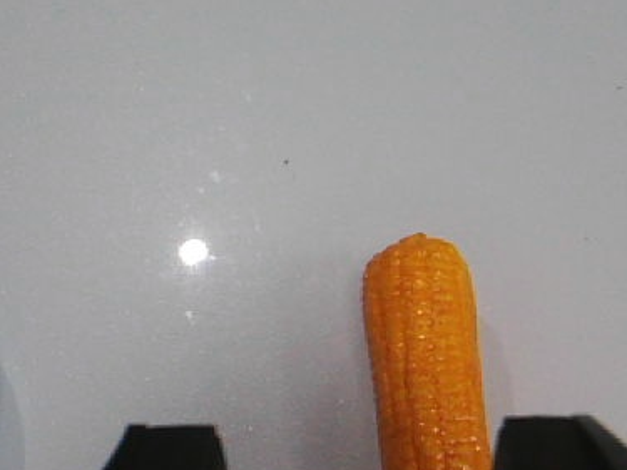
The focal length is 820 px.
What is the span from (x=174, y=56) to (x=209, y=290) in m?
0.140

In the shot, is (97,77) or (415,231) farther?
(97,77)

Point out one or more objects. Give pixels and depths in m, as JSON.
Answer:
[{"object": "corn", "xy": [430, 420], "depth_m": 0.278}, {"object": "white table", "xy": [313, 77], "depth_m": 0.418}]

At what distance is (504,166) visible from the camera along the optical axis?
378 millimetres

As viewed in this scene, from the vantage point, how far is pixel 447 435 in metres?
0.273

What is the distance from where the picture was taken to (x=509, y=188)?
0.372 m

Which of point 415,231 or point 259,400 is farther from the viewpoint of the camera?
point 415,231

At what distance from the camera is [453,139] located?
1.277 ft

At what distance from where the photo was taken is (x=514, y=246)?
0.357 m

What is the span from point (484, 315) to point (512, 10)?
0.563ft

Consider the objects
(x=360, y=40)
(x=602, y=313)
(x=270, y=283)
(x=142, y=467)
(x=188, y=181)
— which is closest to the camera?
(x=142, y=467)

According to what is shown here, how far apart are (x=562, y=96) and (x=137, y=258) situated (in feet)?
0.702

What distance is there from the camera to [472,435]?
0.274m

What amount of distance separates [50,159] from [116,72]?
0.059 m

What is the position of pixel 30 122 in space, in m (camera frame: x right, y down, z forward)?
(-0.143, -0.056, 0.426)

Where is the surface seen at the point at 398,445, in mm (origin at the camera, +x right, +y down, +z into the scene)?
(29, 73, 281)

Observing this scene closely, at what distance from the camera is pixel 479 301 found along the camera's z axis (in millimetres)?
347

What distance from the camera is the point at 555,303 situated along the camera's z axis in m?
0.342
